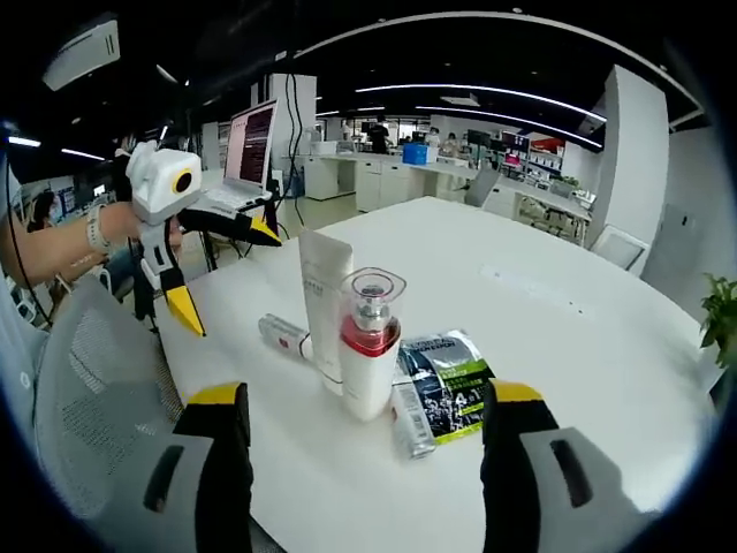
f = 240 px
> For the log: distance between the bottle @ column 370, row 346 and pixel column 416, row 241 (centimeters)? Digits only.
50.6
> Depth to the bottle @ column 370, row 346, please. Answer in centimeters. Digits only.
16.2
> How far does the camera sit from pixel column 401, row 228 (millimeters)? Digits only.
704
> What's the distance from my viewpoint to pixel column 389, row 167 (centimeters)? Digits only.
265.9
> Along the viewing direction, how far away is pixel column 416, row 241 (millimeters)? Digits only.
630
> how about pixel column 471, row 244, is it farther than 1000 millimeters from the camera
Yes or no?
no
